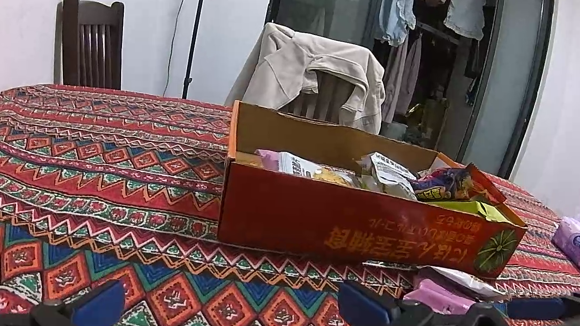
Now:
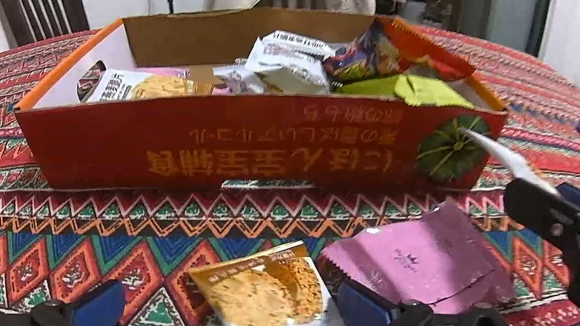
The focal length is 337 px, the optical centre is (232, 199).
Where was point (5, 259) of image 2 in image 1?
[194, 298]
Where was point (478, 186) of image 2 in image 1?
[500, 277]
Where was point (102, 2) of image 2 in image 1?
[132, 67]
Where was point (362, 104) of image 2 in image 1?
[464, 217]
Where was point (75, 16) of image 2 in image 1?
[112, 73]
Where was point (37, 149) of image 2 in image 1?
[235, 202]
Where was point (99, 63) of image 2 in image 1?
hidden
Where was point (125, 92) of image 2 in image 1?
[307, 176]
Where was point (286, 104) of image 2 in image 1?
[430, 212]
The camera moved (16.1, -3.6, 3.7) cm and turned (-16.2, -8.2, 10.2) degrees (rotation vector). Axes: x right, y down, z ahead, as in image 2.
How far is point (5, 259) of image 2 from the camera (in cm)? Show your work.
In image 1: (194, 298)
Lens distortion: too large to triangulate
Depth ≈ 18.1 cm
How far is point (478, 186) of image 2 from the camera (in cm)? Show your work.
In image 1: (500, 277)
Lens distortion: too large to triangulate
Depth ≈ 20.9 cm
